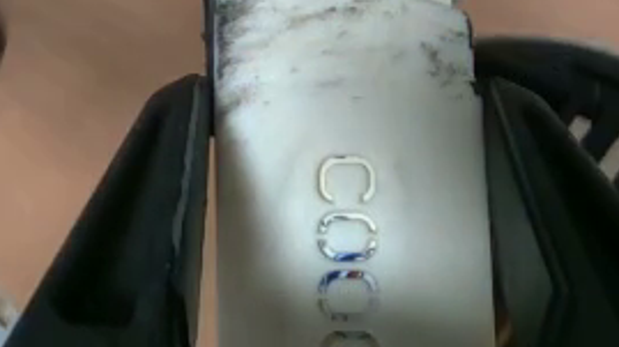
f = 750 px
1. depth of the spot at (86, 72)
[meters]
0.603 m
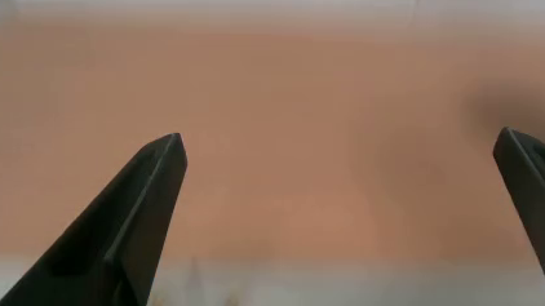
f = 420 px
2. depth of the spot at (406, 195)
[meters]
0.422 m
